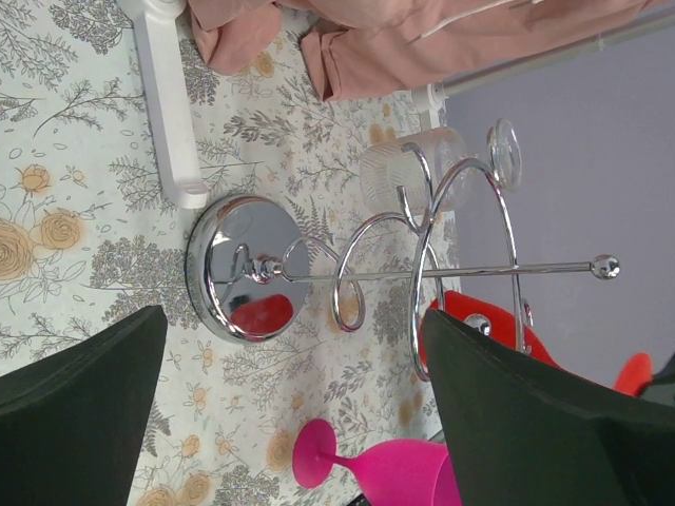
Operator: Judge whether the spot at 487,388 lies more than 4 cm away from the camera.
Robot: Yes
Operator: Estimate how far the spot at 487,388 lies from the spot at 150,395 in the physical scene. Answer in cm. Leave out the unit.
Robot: 9.4
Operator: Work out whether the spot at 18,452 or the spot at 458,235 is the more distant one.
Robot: spot at 458,235
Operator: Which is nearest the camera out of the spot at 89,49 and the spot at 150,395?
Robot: spot at 150,395
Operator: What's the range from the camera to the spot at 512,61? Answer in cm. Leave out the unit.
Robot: 67.3
